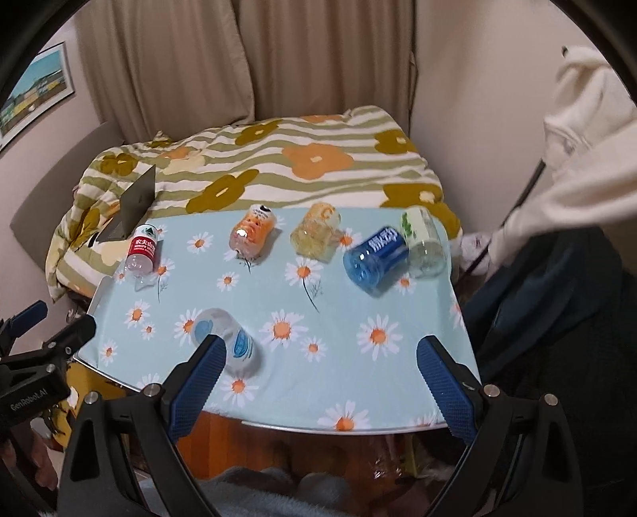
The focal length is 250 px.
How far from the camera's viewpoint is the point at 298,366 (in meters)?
0.301

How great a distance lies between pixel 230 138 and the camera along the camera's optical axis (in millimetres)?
1157

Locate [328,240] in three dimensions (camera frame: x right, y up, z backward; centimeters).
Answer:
(1.6, 4.8, -38.4)

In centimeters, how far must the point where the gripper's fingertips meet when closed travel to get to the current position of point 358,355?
19.8

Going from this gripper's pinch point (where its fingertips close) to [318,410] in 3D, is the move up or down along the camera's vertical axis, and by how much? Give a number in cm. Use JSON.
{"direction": "down", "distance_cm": 13.4}

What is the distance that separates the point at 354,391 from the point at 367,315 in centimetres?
11.1

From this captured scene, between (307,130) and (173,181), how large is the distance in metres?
0.702

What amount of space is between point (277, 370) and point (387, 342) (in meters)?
0.151

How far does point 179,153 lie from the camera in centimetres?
106.3

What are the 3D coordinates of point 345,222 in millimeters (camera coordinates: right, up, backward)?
(50, 89, -450)

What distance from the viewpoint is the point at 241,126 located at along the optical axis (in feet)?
4.062

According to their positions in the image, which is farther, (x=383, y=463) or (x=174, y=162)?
(x=174, y=162)

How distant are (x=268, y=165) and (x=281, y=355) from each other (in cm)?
76.4

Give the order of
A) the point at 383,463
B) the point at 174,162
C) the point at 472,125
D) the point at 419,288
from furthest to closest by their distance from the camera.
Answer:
the point at 174,162 > the point at 383,463 > the point at 472,125 > the point at 419,288

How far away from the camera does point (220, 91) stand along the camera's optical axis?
1096 mm

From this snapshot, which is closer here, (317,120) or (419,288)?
(419,288)

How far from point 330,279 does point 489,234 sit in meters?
0.666

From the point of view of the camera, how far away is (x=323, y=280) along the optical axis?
378 millimetres

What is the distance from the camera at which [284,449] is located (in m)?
0.758

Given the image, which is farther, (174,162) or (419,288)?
(174,162)

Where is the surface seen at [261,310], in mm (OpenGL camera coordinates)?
(-85, -59, -352)

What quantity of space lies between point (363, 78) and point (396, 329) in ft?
5.095

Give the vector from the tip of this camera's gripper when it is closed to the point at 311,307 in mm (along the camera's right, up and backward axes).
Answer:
(-12, -17, -223)

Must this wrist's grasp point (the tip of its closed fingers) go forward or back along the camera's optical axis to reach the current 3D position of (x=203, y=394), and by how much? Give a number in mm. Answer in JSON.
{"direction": "back", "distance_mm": 46}

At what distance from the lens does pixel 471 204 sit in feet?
2.564

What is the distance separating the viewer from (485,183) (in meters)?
0.668

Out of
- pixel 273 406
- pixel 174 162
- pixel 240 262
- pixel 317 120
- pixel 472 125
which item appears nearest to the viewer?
pixel 273 406
